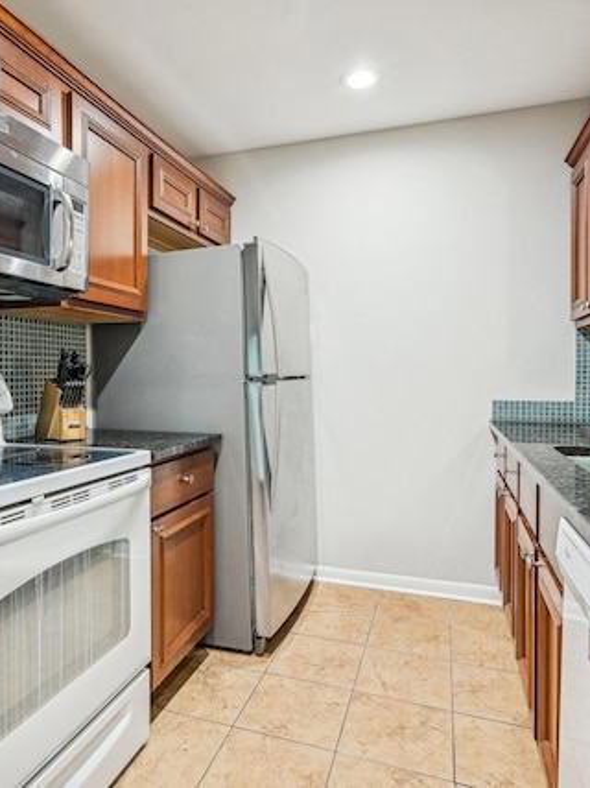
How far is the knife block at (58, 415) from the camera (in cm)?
209.3
